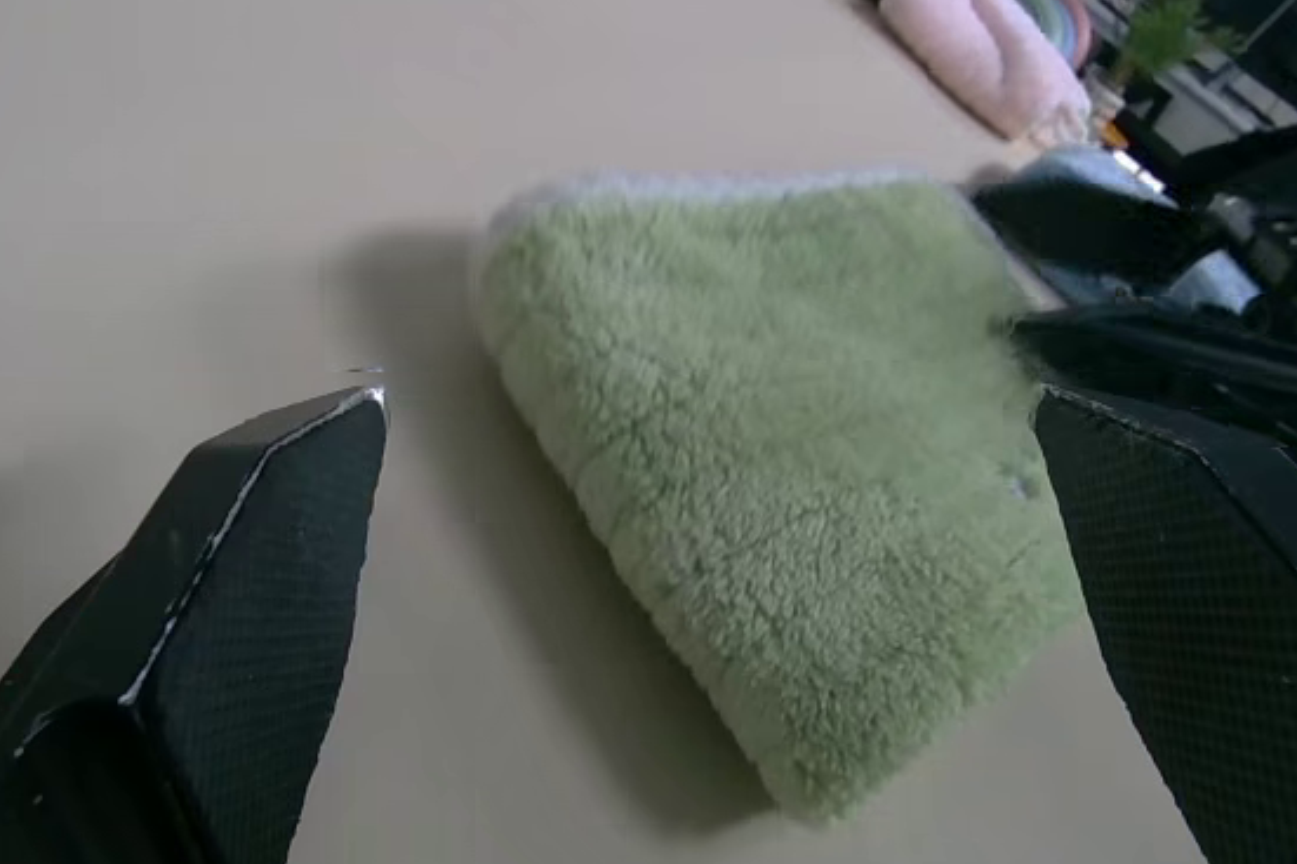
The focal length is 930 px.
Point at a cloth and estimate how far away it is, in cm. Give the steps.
Position in the image: (775, 391)
Opposite edges: (666, 181), (986, 697)
Span in the image = √((986 − 666)² + (697 − 181)²) = 607 px
Real span ≈ 11.4 cm
Distance from the camera = focal length × real span / span in the image = 930 × 11.4 / 607 = 17.5 cm
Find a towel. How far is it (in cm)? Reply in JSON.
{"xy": [963, 29], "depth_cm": 58.7}
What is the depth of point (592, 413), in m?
0.151
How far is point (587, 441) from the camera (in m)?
0.150
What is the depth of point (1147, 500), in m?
0.081
